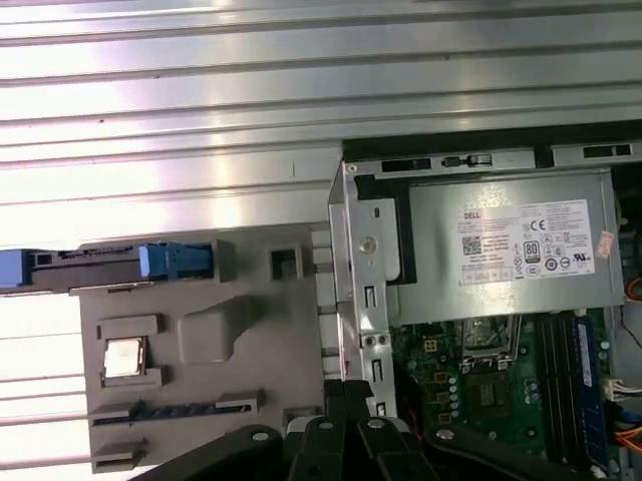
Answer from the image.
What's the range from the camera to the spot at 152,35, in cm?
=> I'd say 38.5 cm.
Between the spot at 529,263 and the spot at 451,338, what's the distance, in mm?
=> roughly 154 mm
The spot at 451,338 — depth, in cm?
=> Maybe 35.7 cm.
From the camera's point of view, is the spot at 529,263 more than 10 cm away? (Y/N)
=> Y
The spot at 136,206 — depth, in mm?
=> 378 mm, roughly.
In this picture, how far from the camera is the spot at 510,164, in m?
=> The camera is 0.215 m from the spot at 510,164.
